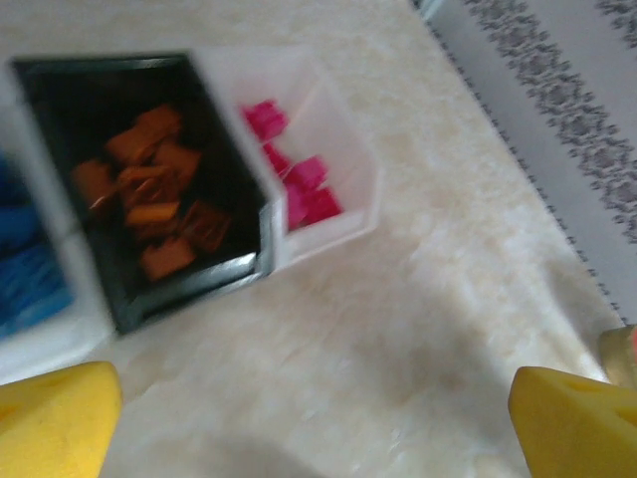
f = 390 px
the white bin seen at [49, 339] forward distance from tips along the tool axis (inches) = 4.0
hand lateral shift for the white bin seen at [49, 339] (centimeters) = left by 15.0
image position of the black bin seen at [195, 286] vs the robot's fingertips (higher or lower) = higher
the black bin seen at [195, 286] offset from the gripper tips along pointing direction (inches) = 6.3
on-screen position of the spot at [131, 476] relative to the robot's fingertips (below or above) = below
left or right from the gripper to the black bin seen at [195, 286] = left
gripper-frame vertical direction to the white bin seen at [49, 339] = down
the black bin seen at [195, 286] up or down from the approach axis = down
